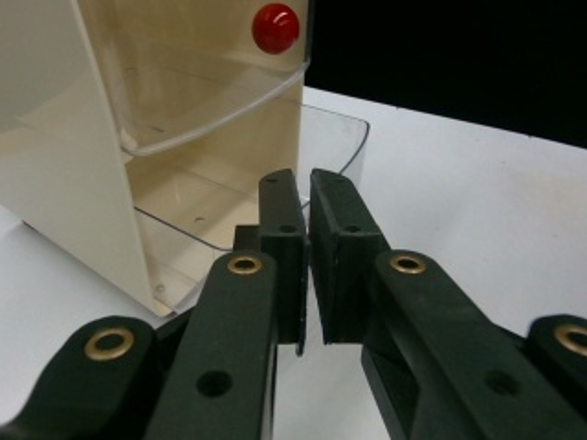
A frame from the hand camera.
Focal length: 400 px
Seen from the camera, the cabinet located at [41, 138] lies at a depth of 15.7 cm.
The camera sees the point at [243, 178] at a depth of 27.6 cm.
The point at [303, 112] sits 22.8 cm from the camera.
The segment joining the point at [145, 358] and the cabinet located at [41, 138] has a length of 14.1 cm.
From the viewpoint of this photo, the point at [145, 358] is 5.6 cm away.
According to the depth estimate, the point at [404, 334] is 6.2 cm from the camera.
